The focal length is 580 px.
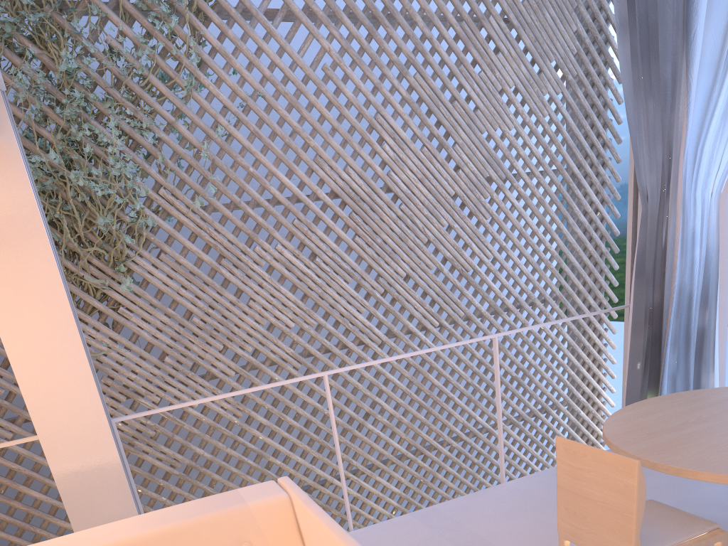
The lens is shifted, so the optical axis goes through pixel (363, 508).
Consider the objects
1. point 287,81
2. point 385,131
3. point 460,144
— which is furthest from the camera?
point 460,144

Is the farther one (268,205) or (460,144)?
(460,144)

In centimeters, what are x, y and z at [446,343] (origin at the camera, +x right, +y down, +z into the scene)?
(51, -103, 365)

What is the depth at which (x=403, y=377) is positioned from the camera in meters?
3.63

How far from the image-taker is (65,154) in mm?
2445

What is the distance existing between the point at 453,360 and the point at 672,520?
163 inches

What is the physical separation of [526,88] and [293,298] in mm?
1923

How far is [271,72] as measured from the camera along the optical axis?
2792mm

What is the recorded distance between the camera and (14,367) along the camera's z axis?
48.9 inches

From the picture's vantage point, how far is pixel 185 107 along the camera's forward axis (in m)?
2.61

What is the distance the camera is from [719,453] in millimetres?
1074

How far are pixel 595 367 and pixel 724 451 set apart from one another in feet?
11.7

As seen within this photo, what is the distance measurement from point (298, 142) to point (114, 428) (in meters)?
3.48

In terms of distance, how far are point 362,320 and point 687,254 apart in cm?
185

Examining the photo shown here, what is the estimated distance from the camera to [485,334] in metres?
3.80

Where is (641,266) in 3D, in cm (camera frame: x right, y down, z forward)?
(85, -74, 179)

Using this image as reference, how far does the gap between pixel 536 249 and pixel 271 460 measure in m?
2.21

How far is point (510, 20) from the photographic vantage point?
3.27m

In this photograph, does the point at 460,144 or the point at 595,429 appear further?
the point at 595,429

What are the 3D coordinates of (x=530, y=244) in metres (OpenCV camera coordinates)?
(1.07, -1.70, 3.76)

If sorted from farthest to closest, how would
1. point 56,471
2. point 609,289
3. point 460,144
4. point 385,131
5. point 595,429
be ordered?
1. point 595,429
2. point 609,289
3. point 460,144
4. point 385,131
5. point 56,471

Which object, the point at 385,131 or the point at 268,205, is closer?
the point at 268,205

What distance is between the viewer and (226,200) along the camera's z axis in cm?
397
